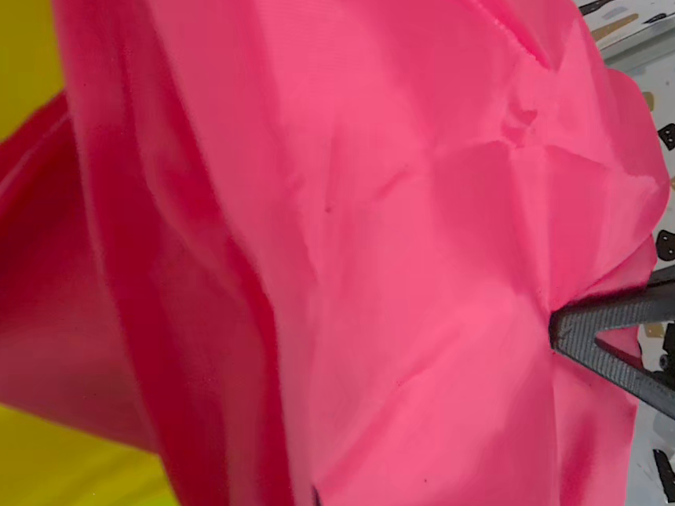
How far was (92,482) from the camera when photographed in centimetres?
18.7

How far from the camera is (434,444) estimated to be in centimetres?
14.3

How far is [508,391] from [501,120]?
7.3cm

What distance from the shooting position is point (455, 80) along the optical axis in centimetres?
12.0

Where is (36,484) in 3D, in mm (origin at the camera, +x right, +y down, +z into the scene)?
(-103, 73, 175)

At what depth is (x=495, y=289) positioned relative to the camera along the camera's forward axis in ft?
0.496

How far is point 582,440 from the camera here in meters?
0.207

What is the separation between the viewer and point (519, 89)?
145mm

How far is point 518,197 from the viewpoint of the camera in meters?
0.158

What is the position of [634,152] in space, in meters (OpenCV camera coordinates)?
(0.099, -0.033, 0.189)

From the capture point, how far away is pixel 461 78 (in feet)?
0.397

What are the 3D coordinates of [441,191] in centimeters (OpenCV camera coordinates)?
(2.4, -1.4, 13.0)

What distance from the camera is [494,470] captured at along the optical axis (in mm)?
159

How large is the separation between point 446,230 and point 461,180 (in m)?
0.012
